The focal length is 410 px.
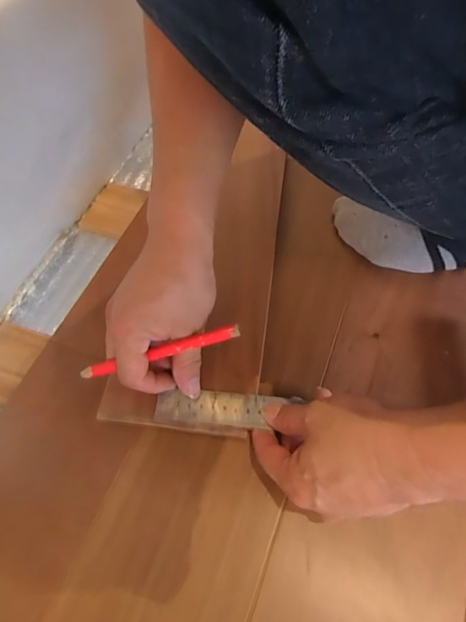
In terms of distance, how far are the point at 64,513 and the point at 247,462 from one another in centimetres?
15.5

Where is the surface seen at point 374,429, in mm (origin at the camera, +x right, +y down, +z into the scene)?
(84, 70, 244)

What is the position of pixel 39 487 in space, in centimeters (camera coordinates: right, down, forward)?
(-16.3, 14.9, 34.7)

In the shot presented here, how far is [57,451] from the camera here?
363 mm

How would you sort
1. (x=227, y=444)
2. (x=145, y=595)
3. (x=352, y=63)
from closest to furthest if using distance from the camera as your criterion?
(x=352, y=63), (x=145, y=595), (x=227, y=444)

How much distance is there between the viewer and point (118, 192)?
55.3cm

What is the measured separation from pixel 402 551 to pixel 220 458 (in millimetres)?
150

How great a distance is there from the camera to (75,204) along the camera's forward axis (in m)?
0.526

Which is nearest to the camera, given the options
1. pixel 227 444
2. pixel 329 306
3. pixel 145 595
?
pixel 145 595

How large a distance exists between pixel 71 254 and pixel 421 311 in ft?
1.353

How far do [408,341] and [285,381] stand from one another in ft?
0.404

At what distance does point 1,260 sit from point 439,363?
0.452 metres

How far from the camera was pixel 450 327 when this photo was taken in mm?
393

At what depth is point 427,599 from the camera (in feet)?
0.931

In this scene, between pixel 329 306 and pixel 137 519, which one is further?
pixel 329 306

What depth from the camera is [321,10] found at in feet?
0.335

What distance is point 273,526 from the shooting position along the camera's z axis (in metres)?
0.314

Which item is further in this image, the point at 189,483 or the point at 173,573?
the point at 189,483

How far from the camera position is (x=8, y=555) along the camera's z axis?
12.63 inches

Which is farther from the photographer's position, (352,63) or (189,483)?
(189,483)

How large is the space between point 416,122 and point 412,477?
0.186 m

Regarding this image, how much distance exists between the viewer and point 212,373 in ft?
1.185

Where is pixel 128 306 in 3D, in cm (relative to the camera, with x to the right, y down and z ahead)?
(-7.8, -0.3, 30.9)
